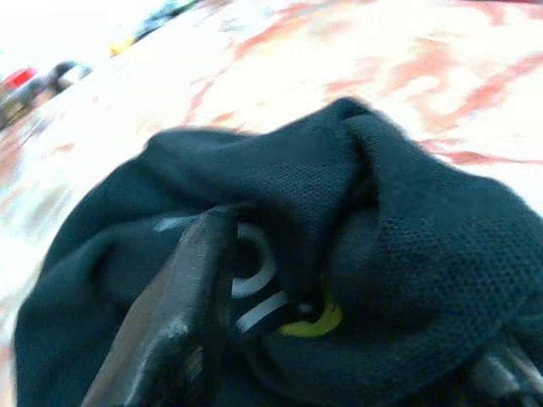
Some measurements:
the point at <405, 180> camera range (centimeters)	6.9
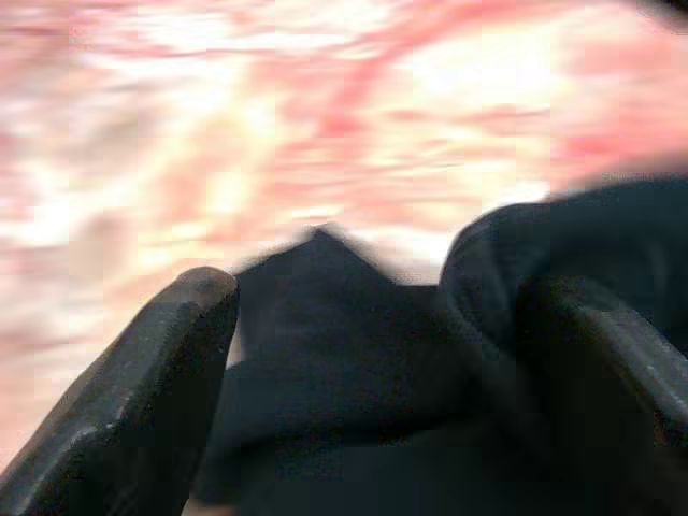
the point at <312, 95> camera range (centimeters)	36.6
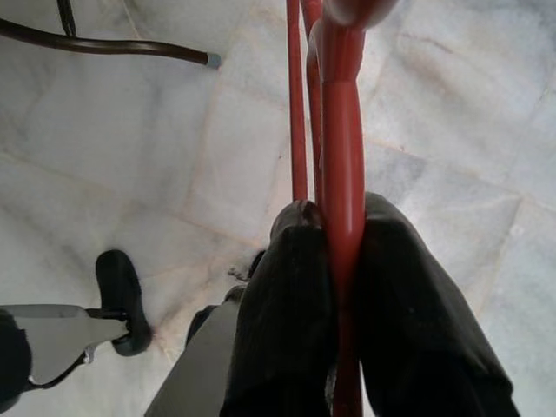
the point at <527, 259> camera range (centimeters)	63.8
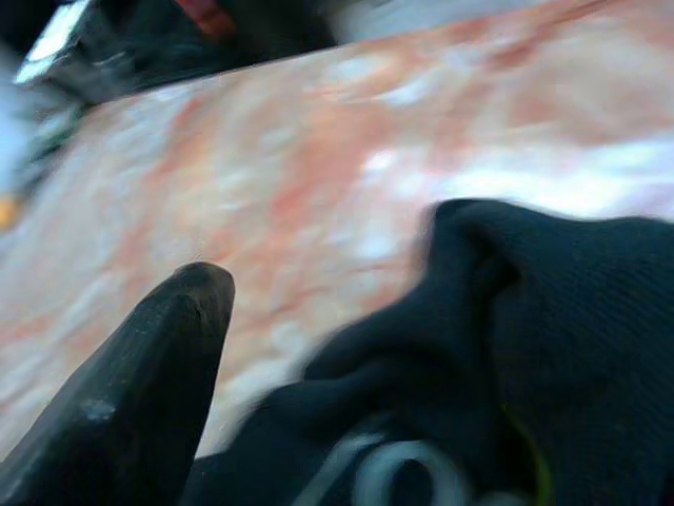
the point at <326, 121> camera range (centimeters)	34.2
